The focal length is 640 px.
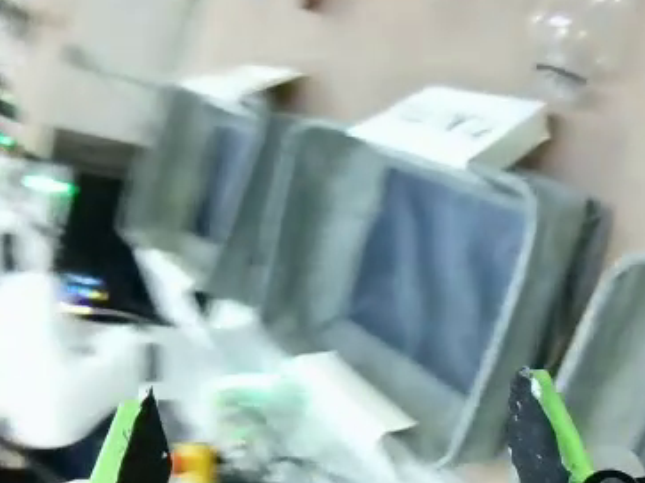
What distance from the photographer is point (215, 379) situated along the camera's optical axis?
93.2cm

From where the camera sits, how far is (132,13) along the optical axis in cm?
196.1

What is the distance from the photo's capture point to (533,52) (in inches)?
20.51

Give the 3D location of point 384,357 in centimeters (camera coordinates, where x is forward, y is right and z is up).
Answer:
(61.0, 6.0, -11.1)

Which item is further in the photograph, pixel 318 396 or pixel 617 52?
pixel 318 396

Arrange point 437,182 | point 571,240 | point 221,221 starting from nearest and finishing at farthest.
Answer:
point 571,240 → point 437,182 → point 221,221

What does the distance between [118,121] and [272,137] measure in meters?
1.530

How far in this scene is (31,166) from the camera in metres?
1.843

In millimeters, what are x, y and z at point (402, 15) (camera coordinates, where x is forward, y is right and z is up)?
(653, 85, 239)

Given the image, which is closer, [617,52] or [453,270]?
[617,52]

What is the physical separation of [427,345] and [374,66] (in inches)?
11.90

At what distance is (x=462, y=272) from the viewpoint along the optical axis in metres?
0.546

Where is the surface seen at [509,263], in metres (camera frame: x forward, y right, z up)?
(0.511, 0.151, -0.018)

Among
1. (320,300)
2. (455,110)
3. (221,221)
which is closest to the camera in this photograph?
(455,110)

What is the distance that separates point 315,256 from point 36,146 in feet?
4.762

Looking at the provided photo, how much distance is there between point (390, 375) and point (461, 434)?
0.570ft

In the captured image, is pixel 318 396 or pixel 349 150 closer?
pixel 318 396

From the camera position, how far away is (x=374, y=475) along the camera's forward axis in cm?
80.6

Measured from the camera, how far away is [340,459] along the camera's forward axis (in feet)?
2.801

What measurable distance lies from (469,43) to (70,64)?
156.1 cm

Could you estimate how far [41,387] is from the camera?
75.2 cm

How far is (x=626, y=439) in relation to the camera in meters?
0.404

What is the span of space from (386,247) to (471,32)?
0.221 m
